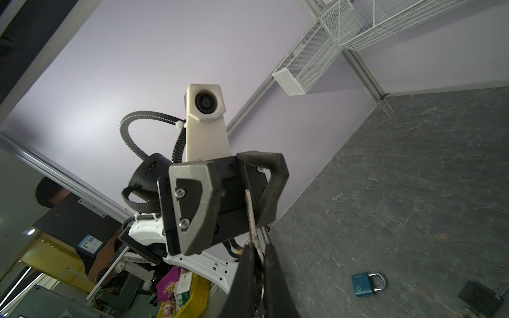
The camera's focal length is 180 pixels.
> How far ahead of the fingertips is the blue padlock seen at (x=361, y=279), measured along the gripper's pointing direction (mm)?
158
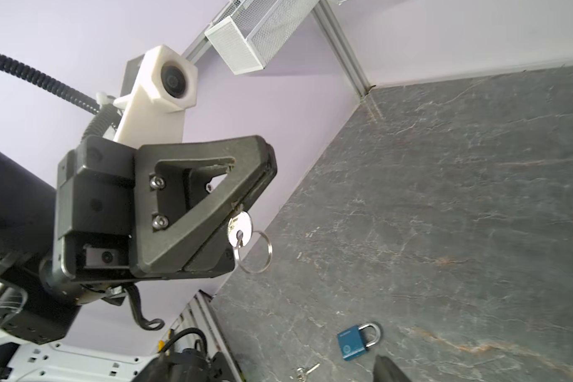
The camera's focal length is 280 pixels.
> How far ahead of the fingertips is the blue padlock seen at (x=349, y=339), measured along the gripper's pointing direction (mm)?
226
